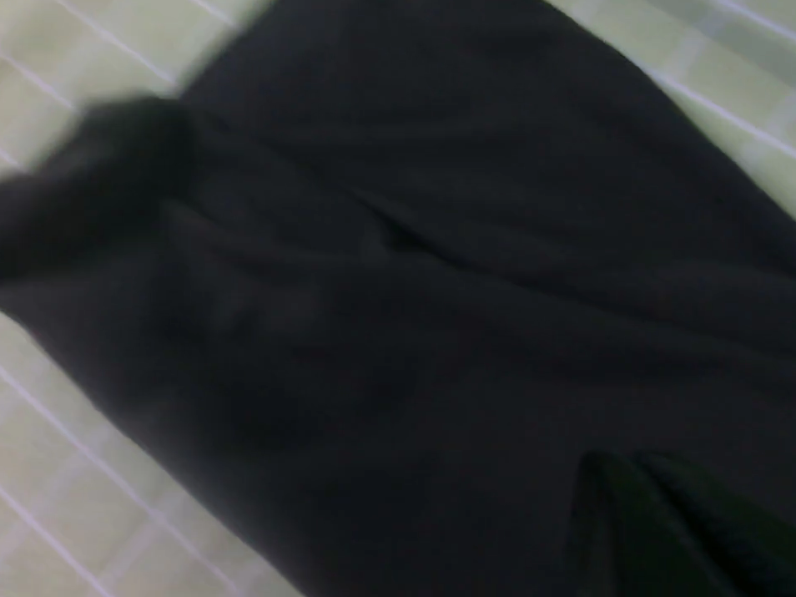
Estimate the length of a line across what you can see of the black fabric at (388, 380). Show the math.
Actual size ~ 24.3 cm
Opposite edges: (245, 540), (655, 86)
Size in the image = sqrt((655 - 245)**2 + (540 - 86)**2) = 612 px
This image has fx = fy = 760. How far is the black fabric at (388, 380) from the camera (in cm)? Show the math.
Distance from the camera = focal length * actual size / size in the image = 760 * 24.3 / 612 = 30.2 cm
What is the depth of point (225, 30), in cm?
35.0
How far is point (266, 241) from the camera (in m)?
0.323
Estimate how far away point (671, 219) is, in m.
0.285
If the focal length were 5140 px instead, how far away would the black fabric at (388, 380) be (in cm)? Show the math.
Distance from the camera = focal length * actual size / size in the image = 5140 * 24.3 / 612 = 204.1 cm
